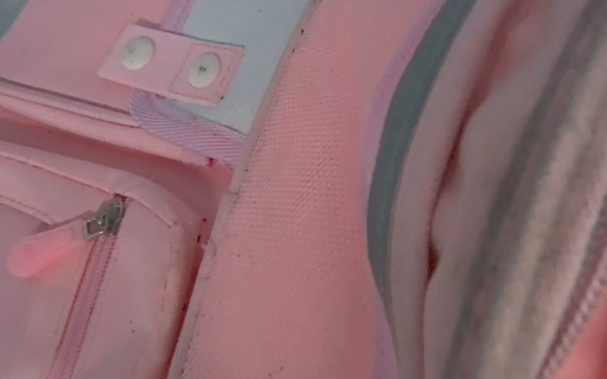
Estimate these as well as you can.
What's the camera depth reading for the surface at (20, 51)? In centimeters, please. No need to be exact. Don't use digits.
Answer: Twenty-nine centimetres
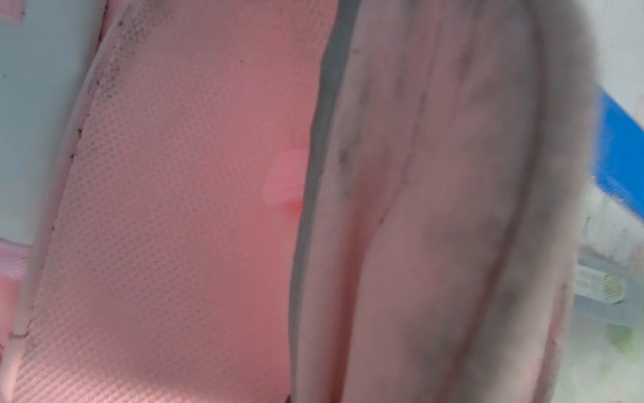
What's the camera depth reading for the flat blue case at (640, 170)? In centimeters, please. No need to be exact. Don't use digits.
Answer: Twenty-nine centimetres
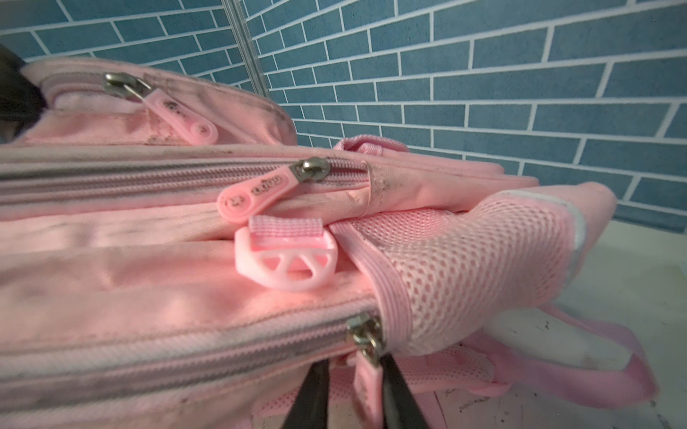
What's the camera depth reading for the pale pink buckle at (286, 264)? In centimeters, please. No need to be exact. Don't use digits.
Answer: Seven centimetres
